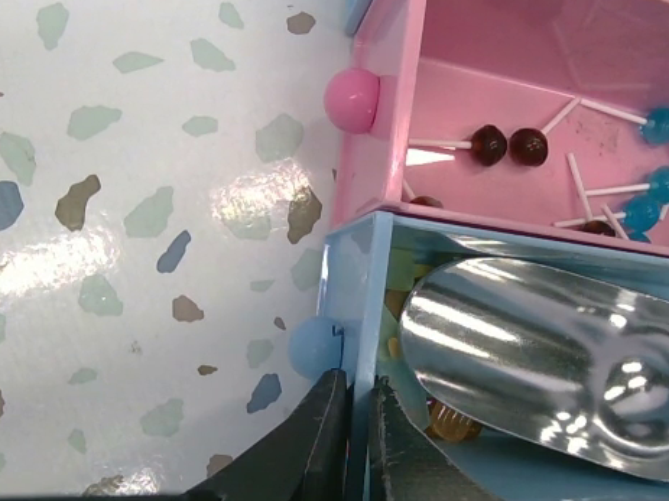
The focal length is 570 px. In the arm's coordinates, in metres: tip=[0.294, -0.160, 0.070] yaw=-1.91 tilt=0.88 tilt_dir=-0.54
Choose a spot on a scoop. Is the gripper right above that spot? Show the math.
Scoop: at (616, 377)
Going straight down, the gripper lands at: (326, 361)
Gap right in the picture ≈ 0.092 m
Gap up in the picture ≈ -0.003 m
Picture right, in the arm's axes = (cos(yaw), sin(yaw)) = (cos(-1.91), sin(-1.91)) = (-0.333, -0.943)
Picture up, in the arm's axes = (-sin(yaw), cos(yaw)) = (0.943, -0.333)
Move = gap right × picture right + gap up × picture up = 0.092 × (-0.333, -0.943) + (-0.003) × (0.943, -0.333) = (-0.033, -0.086) m
Goal = tip + move = (0.294, -0.160) + (-0.033, -0.086) = (0.261, -0.246) m
Length of the move = √((-0.033)² + (-0.086)²) = 0.092 m
Lined up (within 0.02 m)? 0.092 ≥ 0.02, so no
